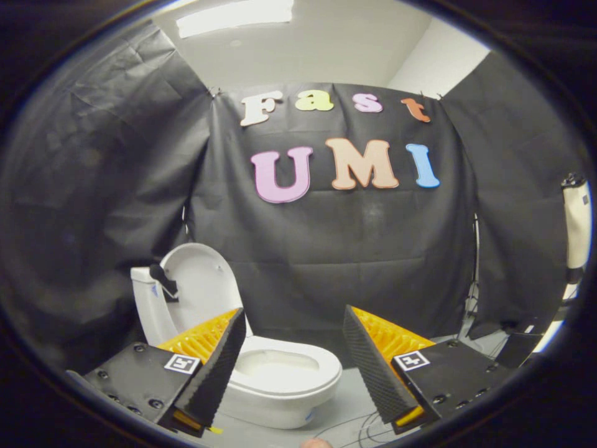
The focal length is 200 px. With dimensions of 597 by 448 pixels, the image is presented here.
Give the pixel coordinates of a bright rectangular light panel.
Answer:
(234, 15)

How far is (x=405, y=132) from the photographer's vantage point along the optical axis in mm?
940

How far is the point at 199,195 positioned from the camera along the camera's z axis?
0.93 meters

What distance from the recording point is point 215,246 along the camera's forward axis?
35.34 inches

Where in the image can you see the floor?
(349, 405)

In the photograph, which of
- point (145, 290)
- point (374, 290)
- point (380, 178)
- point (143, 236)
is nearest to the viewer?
point (145, 290)

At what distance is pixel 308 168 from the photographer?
3.034 feet

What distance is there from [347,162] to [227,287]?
0.81 m

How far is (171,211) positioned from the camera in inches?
30.33

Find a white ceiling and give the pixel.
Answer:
(330, 50)

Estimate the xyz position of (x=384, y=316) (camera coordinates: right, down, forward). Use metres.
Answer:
(0.395, 0.479, 0.782)

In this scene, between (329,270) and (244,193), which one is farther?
(244,193)

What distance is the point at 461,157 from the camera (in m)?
0.89

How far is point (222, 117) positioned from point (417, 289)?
1.52 metres

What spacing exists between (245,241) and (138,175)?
1.928ft

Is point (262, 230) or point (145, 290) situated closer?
point (145, 290)

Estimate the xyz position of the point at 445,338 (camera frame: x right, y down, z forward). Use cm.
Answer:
(84.2, 73.7, 74.3)

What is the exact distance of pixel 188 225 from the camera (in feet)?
2.91

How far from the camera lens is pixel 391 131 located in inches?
37.15

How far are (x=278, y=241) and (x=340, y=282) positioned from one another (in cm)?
33.7
